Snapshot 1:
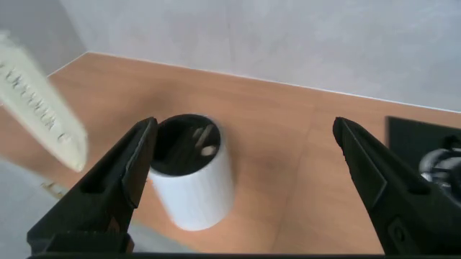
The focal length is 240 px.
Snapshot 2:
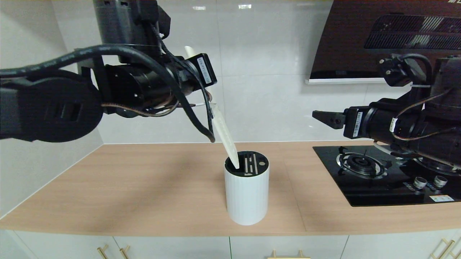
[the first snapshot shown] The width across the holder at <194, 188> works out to 0.143 m.
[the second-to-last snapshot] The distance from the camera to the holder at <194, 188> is 0.398 m.
